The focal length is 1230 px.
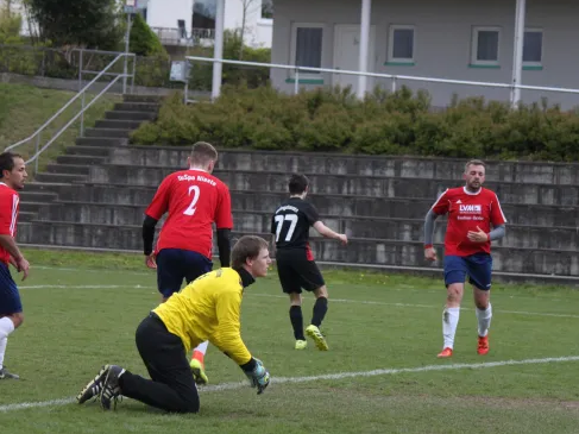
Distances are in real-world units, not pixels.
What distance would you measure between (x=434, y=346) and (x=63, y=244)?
16021 mm

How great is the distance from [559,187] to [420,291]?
18.8ft

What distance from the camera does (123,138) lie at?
32.8m

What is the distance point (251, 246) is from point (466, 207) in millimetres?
5022

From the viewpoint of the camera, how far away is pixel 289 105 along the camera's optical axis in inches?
1255

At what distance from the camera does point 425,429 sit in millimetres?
8159

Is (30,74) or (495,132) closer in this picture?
(495,132)

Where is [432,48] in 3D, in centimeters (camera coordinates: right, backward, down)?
(431, -3711, -511)

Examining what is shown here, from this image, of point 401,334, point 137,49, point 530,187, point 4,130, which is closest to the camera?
point 401,334

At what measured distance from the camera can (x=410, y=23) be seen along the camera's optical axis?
3731cm

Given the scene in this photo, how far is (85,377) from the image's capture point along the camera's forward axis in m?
10.2

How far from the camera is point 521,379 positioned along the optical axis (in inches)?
434

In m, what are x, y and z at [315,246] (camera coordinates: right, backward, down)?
(0.57, -26.98, 0.65)

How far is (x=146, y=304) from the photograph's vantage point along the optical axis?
17965 mm

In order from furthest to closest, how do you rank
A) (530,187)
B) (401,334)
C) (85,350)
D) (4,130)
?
(4,130) > (530,187) > (401,334) > (85,350)

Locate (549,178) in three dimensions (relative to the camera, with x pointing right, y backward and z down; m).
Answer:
(5.92, -27.85, -0.86)

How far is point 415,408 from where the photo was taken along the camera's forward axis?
9.12 metres

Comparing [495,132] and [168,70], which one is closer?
[495,132]

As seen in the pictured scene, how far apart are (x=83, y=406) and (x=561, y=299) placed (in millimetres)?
15604

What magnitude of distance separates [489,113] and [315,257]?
6.50m

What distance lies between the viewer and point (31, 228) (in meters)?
28.4

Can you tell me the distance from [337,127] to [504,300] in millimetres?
9552

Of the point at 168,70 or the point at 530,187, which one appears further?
the point at 168,70
